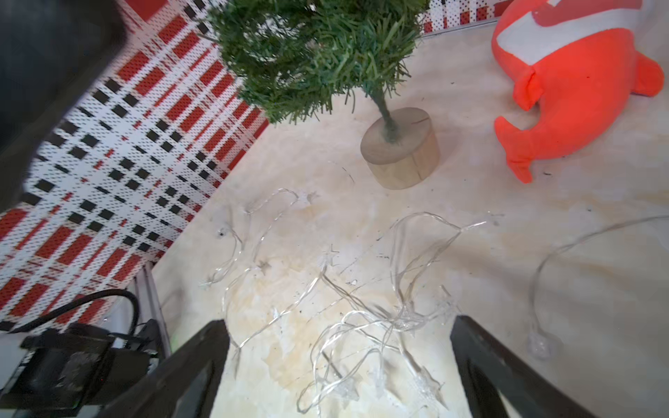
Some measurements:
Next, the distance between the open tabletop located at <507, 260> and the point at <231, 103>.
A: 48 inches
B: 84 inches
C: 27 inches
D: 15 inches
C
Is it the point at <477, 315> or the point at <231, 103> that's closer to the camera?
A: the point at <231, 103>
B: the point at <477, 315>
B
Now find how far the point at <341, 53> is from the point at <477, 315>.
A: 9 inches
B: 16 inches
A
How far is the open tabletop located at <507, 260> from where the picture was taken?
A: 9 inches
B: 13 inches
A
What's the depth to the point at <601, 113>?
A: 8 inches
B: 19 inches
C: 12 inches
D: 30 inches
A
